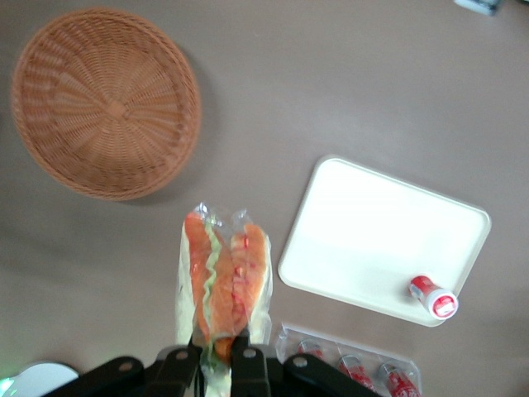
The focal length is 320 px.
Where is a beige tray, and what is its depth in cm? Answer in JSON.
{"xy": [384, 236], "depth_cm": 63.2}
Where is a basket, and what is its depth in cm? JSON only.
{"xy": [106, 103], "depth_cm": 53.9}
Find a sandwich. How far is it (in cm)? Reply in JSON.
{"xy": [224, 277], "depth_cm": 15.6}
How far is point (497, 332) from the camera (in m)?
0.69
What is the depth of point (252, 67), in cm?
55.8
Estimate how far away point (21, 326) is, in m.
0.62
